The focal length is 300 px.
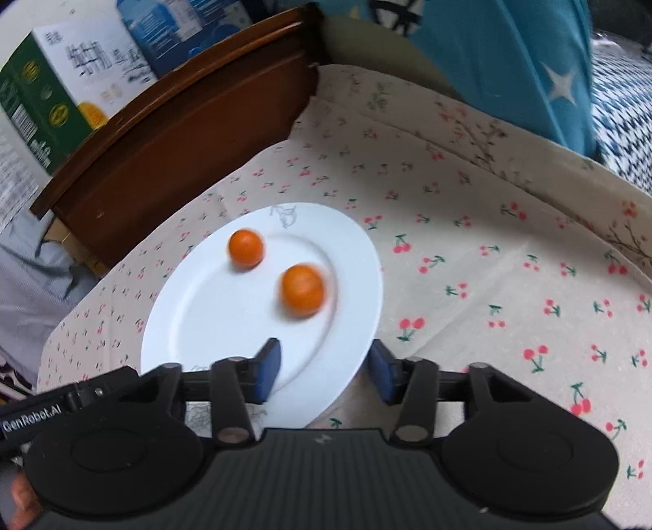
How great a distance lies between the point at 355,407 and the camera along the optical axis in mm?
150

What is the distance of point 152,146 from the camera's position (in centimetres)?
32.6

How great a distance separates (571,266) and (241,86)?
383 millimetres

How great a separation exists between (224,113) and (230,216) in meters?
0.146

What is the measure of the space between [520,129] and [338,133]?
214mm

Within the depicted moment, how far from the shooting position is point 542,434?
46mm

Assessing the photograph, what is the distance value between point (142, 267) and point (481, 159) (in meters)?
0.366

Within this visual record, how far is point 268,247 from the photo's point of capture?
248mm

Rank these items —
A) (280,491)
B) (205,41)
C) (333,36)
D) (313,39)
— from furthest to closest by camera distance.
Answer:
(205,41) → (313,39) → (333,36) → (280,491)

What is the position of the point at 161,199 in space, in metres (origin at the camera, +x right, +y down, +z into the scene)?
(-0.230, -0.106, 0.384)

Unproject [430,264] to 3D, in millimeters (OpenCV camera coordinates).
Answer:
(70, -6, 187)

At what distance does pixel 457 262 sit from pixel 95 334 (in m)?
0.389

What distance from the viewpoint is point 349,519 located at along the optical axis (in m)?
0.035

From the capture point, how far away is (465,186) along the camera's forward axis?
7.73 inches

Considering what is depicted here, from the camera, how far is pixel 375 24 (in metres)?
0.179

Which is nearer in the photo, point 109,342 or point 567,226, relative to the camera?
point 567,226

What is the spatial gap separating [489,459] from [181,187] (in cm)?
43.9

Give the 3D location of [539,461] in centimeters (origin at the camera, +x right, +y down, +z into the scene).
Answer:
(4.3, 3.7, 4.0)

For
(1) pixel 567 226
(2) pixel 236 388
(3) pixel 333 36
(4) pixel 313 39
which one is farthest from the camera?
(4) pixel 313 39

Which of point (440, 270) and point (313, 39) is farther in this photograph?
point (313, 39)

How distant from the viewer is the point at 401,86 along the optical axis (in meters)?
0.199

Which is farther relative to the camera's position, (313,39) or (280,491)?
(313,39)

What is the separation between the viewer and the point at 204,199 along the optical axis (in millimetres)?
359
